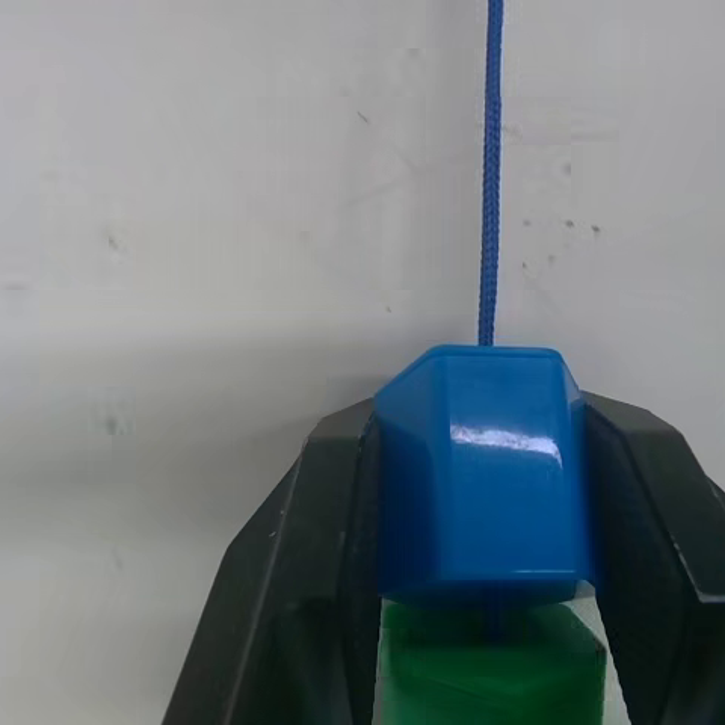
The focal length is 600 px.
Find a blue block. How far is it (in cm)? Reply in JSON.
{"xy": [484, 470], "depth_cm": 7.6}
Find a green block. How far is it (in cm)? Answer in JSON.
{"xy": [490, 678], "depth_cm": 7.6}
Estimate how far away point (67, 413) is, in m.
0.100
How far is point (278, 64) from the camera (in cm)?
10.9
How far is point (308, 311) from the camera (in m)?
0.104
